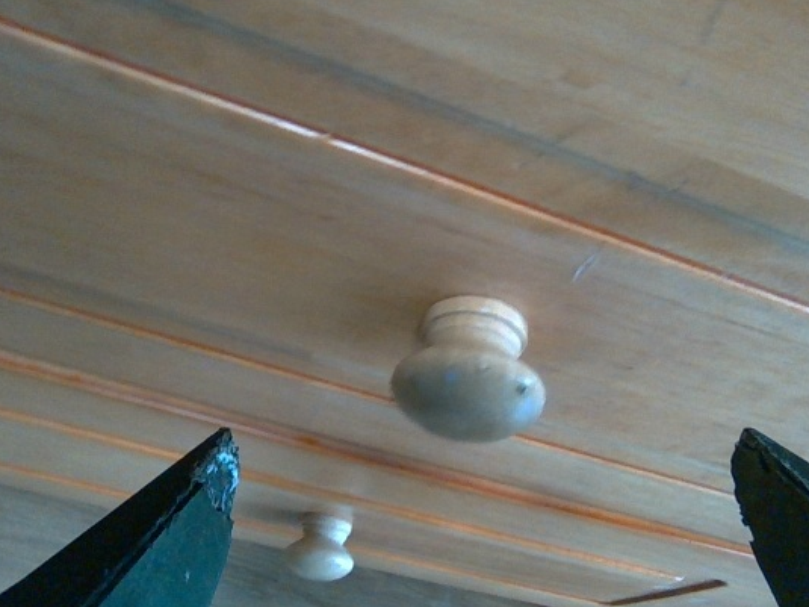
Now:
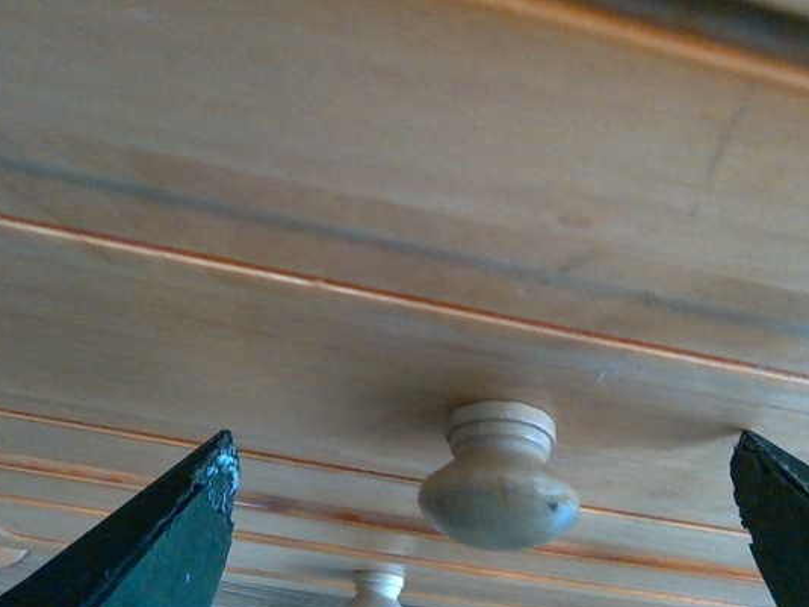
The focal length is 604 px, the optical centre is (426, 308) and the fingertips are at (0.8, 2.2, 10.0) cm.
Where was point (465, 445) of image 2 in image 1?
[441, 334]
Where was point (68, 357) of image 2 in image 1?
[56, 215]
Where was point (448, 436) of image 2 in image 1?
[424, 332]
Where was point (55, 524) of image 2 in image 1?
[4, 440]
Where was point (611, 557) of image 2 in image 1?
[558, 506]
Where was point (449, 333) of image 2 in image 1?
[442, 208]
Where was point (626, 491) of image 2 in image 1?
[583, 421]
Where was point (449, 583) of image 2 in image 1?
[396, 533]
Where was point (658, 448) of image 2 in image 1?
[620, 367]
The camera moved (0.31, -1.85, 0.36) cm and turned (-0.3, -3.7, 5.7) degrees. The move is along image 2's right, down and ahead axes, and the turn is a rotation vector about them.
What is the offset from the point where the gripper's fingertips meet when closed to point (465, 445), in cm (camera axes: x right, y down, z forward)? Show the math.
In image 1: (441, 334)
Lens distortion: small
Without the rotation = (441, 334) rotated by (0.3, 3.7, -5.7) degrees = (482, 327)
Shift in y = 327 − 445 = -118 px
Pixels from centre = 327 − 308 = 19 px
Depth = (focal length × move down − pixels from centre × move ahead) / shift = (604 × (-1.85) − 19 × 0.36) / (-118) = (-1117.4 − 6.84) / (-118) = -1124.24 / (-118) = 9.5 cm
Right of the camera = (x − centre x) × depth / focal length = (465 − 426) × 9.5 / 604 = 0.6 cm
Down from the camera = (y − centre y) × depth / focal length = (445 − 308) × 9.5 / 604 = 2.2 cm
From the fingertips = (right, down, depth) − fingertips = (0.6, 2.2, 9.5) − (0.8, 2.2, 10.0) = (-0.2, 0.0, -0.5) cm
Between the fingers? yes
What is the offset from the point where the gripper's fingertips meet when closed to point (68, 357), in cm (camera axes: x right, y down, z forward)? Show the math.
In image 1: (56, 215)
Lens distortion: small
Without the rotation = (56, 215) rotated by (0.3, 3.7, -5.7) degrees = (100, 249)
Shift in y = 249 − 357 = -108 px
Pixels from centre = 249 − 308 = -59 px
Depth = (focal length × move down − pixels from centre × move ahead) / shift = (604 × (-1.85) − (-59) × 0.36) / (-108) = (-1117.4 − (-21.24)) / (-108) = -1096.16 / (-108) = 10.1 cm
Right of the camera = (x − centre x) × depth / focal length = (68 − 426) × 10.1 / 604 = -6.0 cm
Down from the camera = (y − centre y) × depth / focal length = (357 − 308) × 10.1 / 604 = 0.8 cm
From the fingertips = (right, down, depth) − fingertips = (-6.0, 0.8, 10.1) − (0.8, 2.2, 10.0) = (-6.8, -1.4, 0.1) cm
Between the fingers? no
